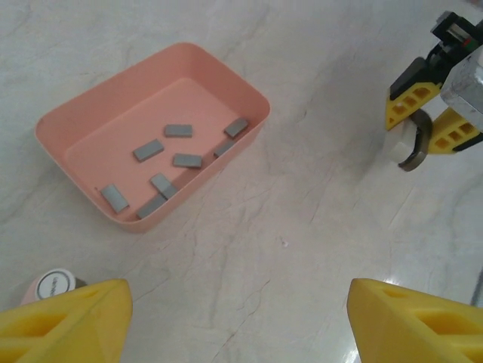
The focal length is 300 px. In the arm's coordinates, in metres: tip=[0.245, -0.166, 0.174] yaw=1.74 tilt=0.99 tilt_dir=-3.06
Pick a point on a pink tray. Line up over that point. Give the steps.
Pink tray: at (91, 135)
Going straight down, the gripper lands at: (212, 329)
Gap right in the picture: about -0.126 m
Gap up in the picture: about 0.171 m
Picture right, in the arm's axes = (cos(yaw), sin(yaw)) = (cos(1.74), sin(1.74)) = (-0.168, 0.986)
Picture up, in the arm's axes = (-sin(yaw), cos(yaw)) = (-0.986, -0.168)
Move = gap right * picture right + gap up * picture up = -0.126 * (-0.168, 0.986) + 0.171 * (-0.986, -0.168) = (-0.147, -0.153) m
Goal = tip + move = (0.245, -0.166) + (-0.147, -0.153) = (0.098, -0.319) m
Distance to move = sqrt((-0.147)^2 + (-0.153)^2) = 0.212 m
Already lined up (within 0.02 m)? 0.212 >= 0.02, so no
